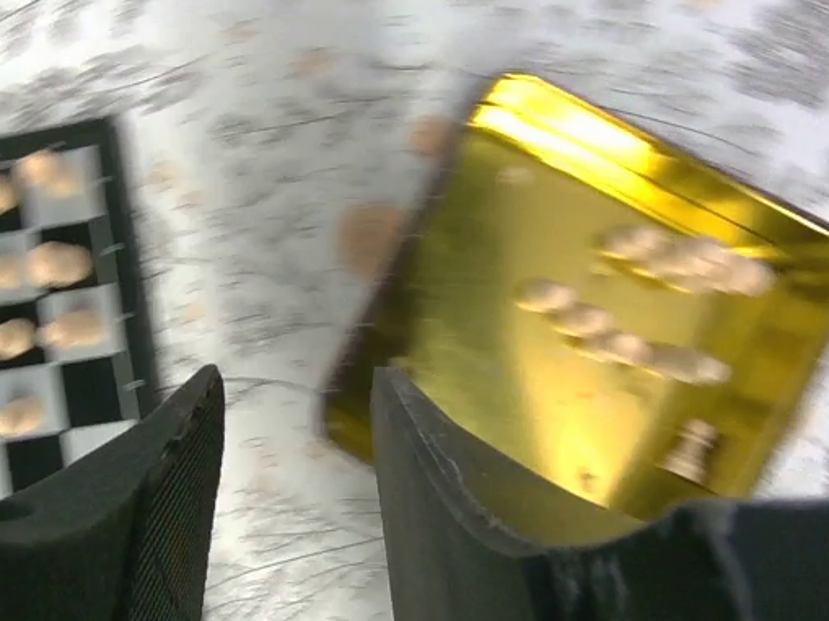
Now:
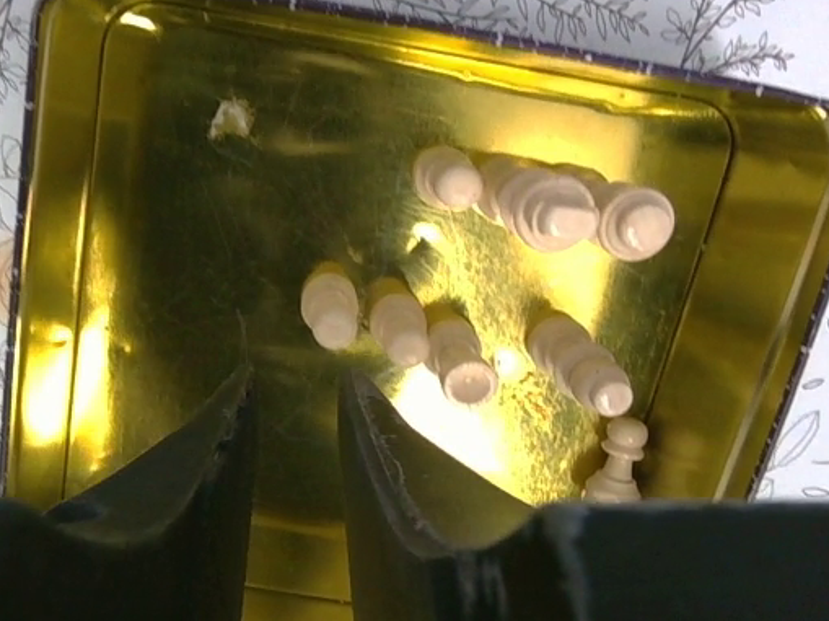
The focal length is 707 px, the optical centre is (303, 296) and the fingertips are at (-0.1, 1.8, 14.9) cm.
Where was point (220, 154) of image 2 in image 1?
[503, 192]
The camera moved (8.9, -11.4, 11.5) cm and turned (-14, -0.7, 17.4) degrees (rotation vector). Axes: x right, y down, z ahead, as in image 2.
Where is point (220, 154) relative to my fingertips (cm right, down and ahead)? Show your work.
Same point in image 1: (503, 192)
Lens distortion: small
Corrected for the turn = (503, 192) rotated by (14, 0.7, -17.4) degrees = (458, -56)
Shift in x = 458 - 220 = 238 px
Pixels from centre = 458 - 303 = 155 px
Depth = (focal length * move right - pixels from centre * move ahead) / shift = (707 * 8.9 - 155 * 11.5) / 238 = (6292.3 - 1782.5) / 238 = 4509.8 / 238 = 18.9 cm
Right of the camera = (x - centre x) * depth / focal length = (220 - 303) * 18.9 / 707 = -2.2 cm
Down from the camera = (y - centre y) * depth / focal length = (154 - 296) * 18.9 / 707 = -3.8 cm
Offset = (right, down, depth) - fingertips = (-2.2, -3.8, 18.9) - (-0.1, 1.8, 14.9) = (-2.1, -5.6, 4.0) cm
Between the fingers? no
